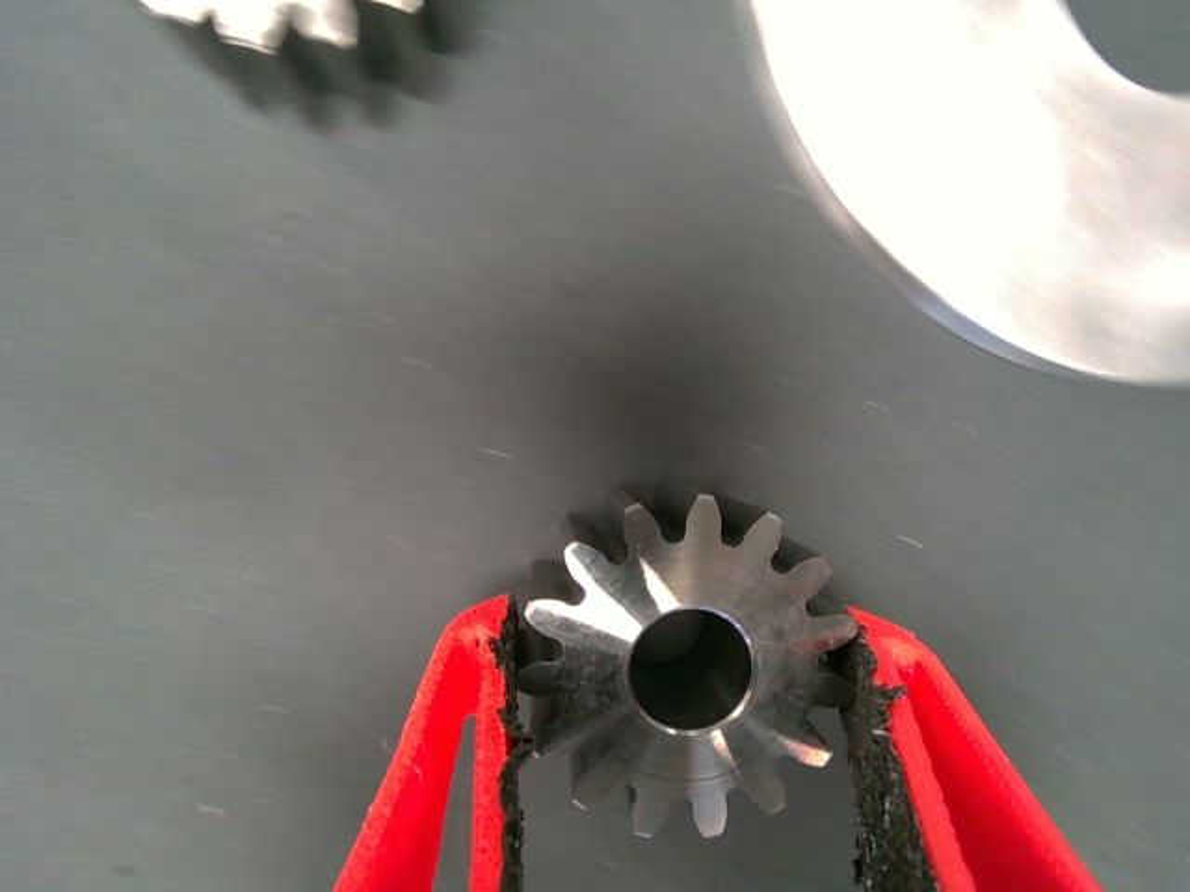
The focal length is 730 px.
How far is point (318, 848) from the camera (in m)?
0.11
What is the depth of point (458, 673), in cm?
8.6
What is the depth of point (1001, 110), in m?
0.11
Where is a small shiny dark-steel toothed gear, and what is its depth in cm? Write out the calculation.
Pixel: (688, 677)
Edges: (674, 802), (700, 497)
Apparent size = √((700 - 674)² + (802 - 497)²) = 306 px
Physical size ≈ 3.8 cm
Distance from the camera = focal length · physical size / apparent size = 730 · 3.8 / 306 = 9.1 cm
